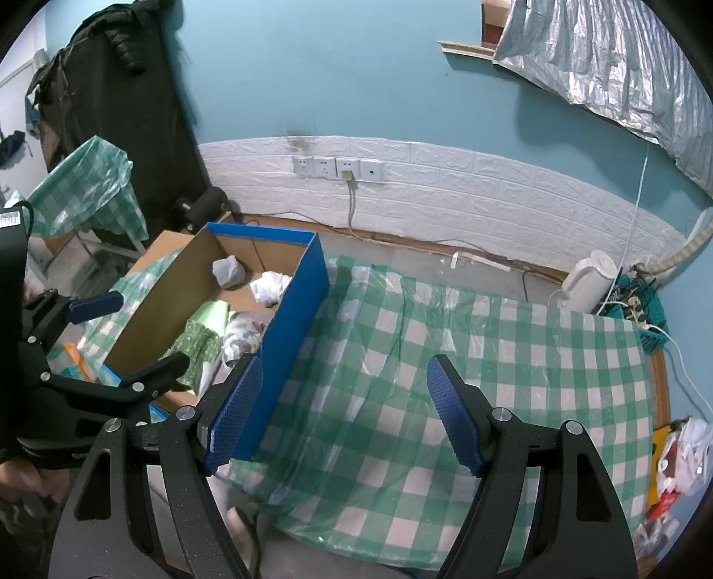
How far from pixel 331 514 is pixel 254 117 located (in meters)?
1.091

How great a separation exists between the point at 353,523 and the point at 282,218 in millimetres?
1139

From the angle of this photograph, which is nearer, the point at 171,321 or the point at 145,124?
the point at 171,321

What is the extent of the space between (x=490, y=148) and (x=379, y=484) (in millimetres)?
826

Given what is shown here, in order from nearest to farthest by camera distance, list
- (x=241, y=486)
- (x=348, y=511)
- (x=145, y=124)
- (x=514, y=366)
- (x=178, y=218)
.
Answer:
1. (x=348, y=511)
2. (x=241, y=486)
3. (x=514, y=366)
4. (x=145, y=124)
5. (x=178, y=218)

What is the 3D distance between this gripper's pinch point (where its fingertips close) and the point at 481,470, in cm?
8.1

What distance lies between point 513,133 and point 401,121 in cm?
33.0

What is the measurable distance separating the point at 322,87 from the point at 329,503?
3.133 feet

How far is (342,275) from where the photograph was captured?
1.491 feet

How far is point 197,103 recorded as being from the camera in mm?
811

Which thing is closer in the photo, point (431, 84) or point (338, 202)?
point (431, 84)

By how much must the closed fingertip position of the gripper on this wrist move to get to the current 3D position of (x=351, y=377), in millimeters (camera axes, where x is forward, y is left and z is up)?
(211, -7, -77)

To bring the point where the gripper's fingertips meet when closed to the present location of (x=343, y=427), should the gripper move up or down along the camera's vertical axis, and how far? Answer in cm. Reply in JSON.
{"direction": "down", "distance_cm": 13.0}

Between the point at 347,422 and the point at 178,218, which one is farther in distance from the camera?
the point at 178,218

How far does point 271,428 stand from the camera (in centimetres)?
31.0

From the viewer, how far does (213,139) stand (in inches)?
37.04

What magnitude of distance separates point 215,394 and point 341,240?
1.025 meters

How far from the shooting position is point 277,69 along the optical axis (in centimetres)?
64.7

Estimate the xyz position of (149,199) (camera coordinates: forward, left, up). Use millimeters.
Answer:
(848, 775, 352)

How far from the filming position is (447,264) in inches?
37.53

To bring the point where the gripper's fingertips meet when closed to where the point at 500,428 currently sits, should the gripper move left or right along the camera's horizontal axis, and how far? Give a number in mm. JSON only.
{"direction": "right", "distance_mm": 47}

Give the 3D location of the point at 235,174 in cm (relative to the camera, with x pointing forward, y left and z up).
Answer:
(105.4, 47.5, 49.4)

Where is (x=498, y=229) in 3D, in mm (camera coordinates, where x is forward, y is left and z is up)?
(827, -528, 203)

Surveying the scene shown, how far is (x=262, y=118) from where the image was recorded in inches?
32.01

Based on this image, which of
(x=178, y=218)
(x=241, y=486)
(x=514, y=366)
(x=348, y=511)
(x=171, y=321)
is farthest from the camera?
(x=178, y=218)

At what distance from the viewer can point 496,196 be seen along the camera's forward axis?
742mm

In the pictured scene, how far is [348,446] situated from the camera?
0.943 feet
